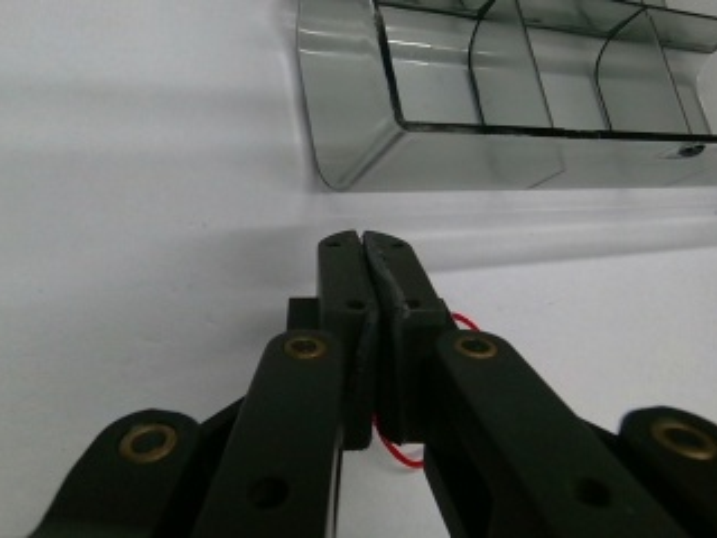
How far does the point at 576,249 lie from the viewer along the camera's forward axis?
0.547ft

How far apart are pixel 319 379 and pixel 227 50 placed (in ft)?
0.350

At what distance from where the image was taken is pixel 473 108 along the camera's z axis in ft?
0.530

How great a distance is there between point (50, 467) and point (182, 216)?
2.40 inches

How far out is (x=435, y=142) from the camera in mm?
99

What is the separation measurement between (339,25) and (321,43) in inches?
0.49

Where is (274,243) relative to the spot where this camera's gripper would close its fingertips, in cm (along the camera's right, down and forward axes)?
(-2.4, -1.4, 1.1)

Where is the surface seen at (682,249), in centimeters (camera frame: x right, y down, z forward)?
(12.0, -0.7, 18.8)

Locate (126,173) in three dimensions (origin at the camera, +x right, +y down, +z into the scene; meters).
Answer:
(-0.056, -0.023, 0.114)

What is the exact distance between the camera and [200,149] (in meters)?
0.123

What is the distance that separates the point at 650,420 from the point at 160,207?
10.5 cm

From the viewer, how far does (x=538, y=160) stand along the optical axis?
0.122 metres

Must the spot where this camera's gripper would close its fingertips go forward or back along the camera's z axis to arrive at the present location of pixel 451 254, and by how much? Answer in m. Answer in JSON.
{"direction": "forward", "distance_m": 0.032}

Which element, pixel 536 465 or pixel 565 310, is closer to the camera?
pixel 536 465

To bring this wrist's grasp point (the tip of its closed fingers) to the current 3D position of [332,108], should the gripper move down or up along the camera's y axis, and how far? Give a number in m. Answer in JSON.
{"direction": "up", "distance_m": 0.047}

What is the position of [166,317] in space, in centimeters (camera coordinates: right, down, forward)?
(-4.4, 1.1, 11.0)

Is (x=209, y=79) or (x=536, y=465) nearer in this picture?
(x=536, y=465)

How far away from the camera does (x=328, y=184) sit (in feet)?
0.414

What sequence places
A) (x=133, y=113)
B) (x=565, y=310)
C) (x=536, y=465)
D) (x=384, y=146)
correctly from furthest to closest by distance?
(x=565, y=310) > (x=133, y=113) > (x=384, y=146) > (x=536, y=465)

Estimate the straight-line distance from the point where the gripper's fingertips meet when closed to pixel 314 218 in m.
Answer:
0.031

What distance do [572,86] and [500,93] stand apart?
0.040 m

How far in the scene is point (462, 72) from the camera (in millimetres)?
163

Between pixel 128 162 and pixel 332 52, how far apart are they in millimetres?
56

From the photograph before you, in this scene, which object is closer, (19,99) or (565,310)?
(19,99)

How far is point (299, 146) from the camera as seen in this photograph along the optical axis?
13.5 centimetres

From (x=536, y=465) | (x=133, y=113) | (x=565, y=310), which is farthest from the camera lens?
(x=565, y=310)

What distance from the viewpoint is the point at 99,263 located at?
0.350ft
